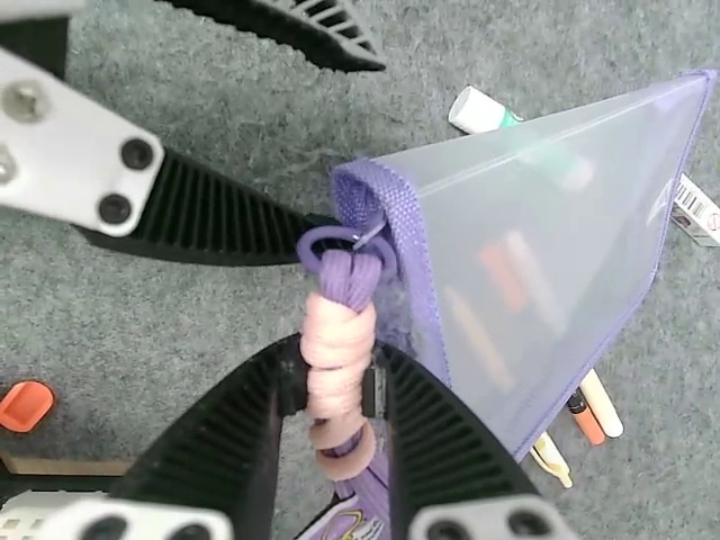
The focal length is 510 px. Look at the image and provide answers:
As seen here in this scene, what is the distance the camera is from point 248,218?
4.72 inches

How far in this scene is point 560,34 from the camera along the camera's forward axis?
0.28 meters

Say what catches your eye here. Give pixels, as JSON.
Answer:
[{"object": "translucent purple pouch", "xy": [540, 249]}]

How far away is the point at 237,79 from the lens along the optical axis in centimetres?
23.8

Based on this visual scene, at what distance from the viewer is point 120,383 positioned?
23.7 centimetres

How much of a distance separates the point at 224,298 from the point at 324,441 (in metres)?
0.14

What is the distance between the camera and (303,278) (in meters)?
0.25

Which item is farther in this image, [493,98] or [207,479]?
[493,98]

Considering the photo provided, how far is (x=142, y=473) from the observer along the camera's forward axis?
3.16 inches

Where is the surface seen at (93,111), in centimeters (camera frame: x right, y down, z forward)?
(-5.0, -2.9, 9.2)

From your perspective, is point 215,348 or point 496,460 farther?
point 215,348

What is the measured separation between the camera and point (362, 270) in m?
0.12

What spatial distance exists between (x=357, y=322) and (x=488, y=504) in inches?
2.07

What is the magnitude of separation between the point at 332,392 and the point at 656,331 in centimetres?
25.8

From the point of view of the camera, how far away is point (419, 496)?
0.274ft

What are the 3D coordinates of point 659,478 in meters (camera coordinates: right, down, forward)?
(0.178, 0.128, 0.314)

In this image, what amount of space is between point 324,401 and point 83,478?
0.18 m

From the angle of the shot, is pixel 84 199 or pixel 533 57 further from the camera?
pixel 533 57
